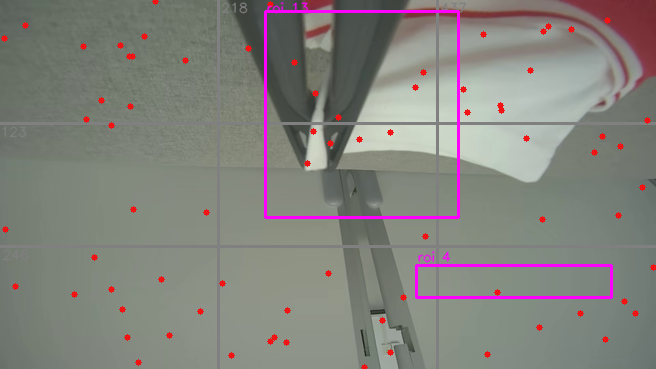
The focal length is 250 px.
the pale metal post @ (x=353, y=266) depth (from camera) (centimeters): 45.5
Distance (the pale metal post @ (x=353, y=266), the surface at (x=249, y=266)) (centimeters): 18.1
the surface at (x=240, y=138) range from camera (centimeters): 21.9
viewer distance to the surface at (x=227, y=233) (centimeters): 46.3
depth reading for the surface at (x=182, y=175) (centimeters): 53.3
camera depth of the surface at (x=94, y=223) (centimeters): 45.2
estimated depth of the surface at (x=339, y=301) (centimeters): 41.4
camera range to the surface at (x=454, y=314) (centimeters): 42.7
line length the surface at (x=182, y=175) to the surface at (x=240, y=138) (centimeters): 39.1
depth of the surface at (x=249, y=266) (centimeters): 43.2
